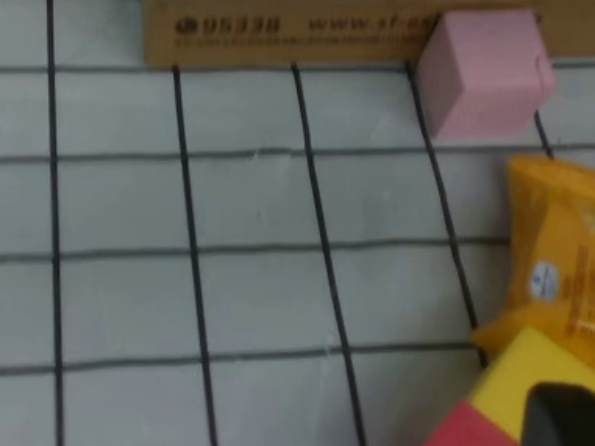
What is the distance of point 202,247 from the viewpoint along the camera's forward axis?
350 mm

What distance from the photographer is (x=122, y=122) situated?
37.2 cm

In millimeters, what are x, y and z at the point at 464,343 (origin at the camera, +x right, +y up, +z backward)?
(60, -44, -350)

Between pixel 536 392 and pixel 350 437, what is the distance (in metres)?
0.219

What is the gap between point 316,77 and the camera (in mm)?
400

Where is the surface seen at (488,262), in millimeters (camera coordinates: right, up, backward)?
(73, -15, -370)

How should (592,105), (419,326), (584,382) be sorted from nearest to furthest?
(584,382)
(419,326)
(592,105)

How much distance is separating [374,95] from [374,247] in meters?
0.073

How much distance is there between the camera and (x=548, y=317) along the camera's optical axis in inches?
12.89

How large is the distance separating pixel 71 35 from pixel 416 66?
14.7 cm

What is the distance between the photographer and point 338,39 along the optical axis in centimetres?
38.8

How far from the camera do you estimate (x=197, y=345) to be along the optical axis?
0.331 meters

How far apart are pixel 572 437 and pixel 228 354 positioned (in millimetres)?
240

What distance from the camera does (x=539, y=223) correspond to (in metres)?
0.353

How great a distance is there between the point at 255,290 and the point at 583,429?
0.250 metres

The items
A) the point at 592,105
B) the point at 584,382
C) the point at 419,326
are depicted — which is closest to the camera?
the point at 584,382

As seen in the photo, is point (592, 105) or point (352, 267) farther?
point (592, 105)

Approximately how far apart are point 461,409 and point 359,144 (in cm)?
13.0

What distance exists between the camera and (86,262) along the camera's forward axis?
0.338 m

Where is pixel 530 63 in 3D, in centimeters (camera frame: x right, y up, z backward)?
(9.0, 6.2, -37.5)

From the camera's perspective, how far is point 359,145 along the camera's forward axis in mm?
387

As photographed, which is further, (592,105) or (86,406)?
(592,105)

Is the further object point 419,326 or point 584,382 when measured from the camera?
point 419,326
